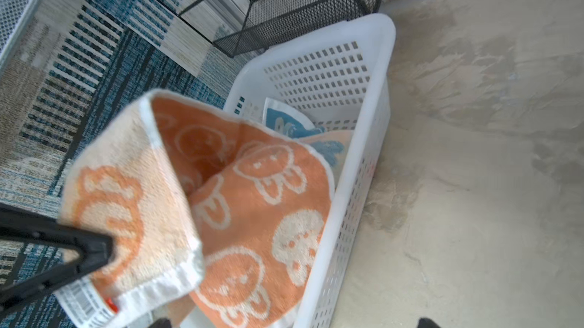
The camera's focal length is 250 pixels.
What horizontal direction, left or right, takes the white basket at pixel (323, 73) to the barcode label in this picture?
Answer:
left
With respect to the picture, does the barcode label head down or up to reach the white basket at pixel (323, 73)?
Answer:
up
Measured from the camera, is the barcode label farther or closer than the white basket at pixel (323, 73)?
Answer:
closer
